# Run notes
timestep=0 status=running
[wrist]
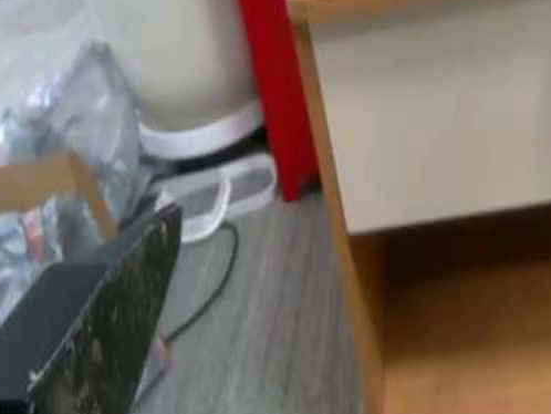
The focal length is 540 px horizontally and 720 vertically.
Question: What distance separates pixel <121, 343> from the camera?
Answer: Close to 10.4 cm.

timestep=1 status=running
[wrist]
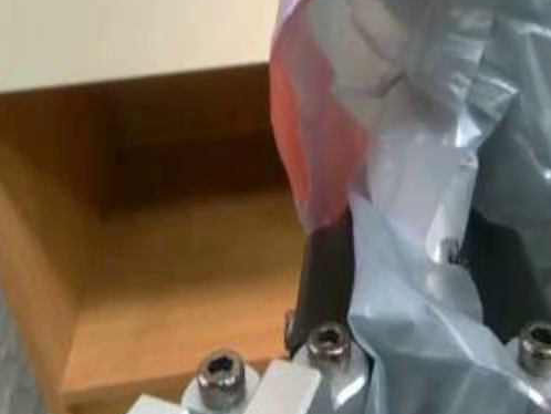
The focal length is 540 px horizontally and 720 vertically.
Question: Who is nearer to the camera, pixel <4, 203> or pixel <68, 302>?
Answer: Pixel <4, 203> is closer to the camera.

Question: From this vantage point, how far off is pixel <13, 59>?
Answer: Looks like 34.1 cm.

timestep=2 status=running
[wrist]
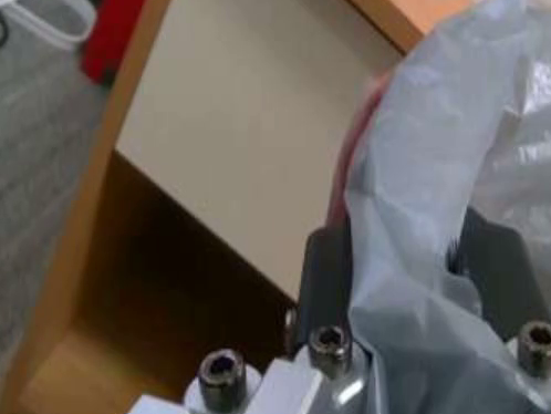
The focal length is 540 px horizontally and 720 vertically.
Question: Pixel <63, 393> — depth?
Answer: Around 48.6 cm.

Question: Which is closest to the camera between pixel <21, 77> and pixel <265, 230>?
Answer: Pixel <265, 230>, it seems.

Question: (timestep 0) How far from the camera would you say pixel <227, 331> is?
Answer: That's 86.3 cm.

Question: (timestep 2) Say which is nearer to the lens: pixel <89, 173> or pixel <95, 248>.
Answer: Pixel <89, 173> is closer to the camera.

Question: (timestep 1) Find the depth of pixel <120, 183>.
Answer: Pixel <120, 183> sits about 65.5 cm away.

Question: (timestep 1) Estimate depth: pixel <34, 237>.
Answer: Roughly 44.8 cm.

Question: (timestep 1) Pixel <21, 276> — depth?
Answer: Close to 42.1 cm.

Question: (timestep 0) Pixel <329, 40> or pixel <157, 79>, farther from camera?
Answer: My answer is pixel <157, 79>.

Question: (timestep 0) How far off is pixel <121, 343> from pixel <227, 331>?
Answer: They're about 77.0 cm apart.

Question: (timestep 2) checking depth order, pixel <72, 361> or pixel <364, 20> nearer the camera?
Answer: Pixel <364, 20> is closer.

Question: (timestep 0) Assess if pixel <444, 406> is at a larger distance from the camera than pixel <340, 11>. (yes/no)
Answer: yes

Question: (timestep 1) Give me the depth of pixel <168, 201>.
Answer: About 62.7 cm from the camera.

